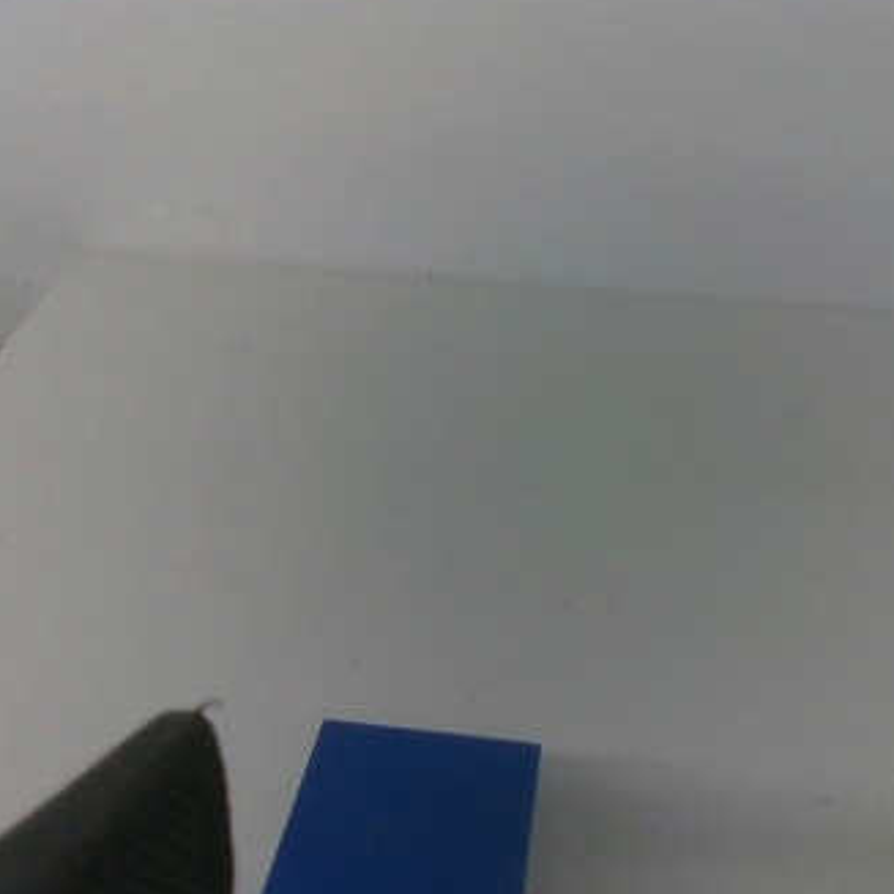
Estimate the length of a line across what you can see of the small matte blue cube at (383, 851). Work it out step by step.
True size: about 5.0 cm
Edge pixels: (282, 839), (523, 868)
Apparent size = sqrt((523 - 282)^2 + (868 - 839)^2) = 243 px
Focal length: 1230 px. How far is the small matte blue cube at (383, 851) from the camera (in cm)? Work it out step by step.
Depth = focal length * true size / apparent size = 1230 * 5.0 / 243 = 25.3 cm
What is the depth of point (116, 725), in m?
0.35
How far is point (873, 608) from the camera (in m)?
0.42
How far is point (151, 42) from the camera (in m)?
0.56
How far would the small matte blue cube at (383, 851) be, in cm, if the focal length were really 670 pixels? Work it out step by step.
Depth = focal length * true size / apparent size = 670 * 5.0 / 243 = 13.8 cm
